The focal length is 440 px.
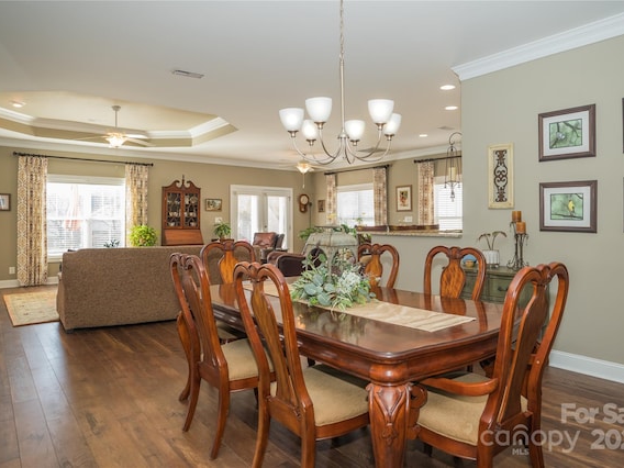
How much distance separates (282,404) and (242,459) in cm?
59

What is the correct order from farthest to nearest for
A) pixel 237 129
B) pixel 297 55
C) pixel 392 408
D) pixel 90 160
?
pixel 90 160
pixel 237 129
pixel 297 55
pixel 392 408

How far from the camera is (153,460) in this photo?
225 centimetres

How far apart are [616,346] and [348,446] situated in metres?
2.33

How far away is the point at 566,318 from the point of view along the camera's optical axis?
11.8ft

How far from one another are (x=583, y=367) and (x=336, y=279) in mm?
2427

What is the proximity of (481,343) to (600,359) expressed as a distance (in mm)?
2238

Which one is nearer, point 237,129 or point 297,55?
point 297,55

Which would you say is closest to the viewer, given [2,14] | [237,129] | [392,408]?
[392,408]

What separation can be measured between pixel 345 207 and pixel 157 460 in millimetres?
9256

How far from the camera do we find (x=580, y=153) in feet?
11.3

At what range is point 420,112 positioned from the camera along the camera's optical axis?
603 cm

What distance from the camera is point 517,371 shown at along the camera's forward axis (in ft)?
5.33

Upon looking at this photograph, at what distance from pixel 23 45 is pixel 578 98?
15.2 ft

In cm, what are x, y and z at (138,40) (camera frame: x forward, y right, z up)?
(369, -143, 160)

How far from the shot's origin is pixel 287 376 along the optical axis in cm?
184

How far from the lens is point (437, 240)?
4.57 m

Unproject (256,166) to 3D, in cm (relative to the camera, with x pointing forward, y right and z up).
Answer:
(1130, -141, 172)

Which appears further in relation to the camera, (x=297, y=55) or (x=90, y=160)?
(x=90, y=160)

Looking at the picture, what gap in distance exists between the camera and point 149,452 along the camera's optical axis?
2341 mm

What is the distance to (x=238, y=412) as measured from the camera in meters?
2.86

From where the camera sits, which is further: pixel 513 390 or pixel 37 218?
pixel 37 218

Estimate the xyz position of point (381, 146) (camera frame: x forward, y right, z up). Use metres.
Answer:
(8.96, 1.42, 1.78)
